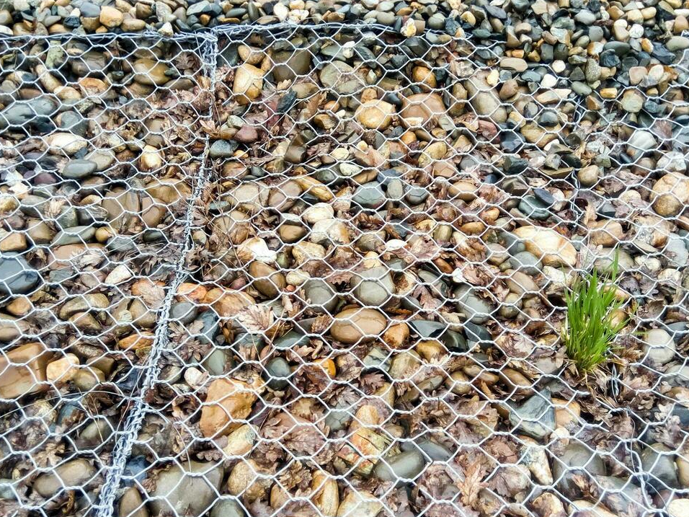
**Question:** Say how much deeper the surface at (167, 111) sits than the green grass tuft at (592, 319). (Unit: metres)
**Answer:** Approximately 0.34 m.

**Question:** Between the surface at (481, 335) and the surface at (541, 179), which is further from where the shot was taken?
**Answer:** The surface at (541, 179) is the more distant one.

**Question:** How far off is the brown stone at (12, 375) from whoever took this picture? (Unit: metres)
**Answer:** Approximately 1.37 m.

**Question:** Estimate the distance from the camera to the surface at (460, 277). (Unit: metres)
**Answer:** The camera is 1.49 m from the surface at (460, 277).

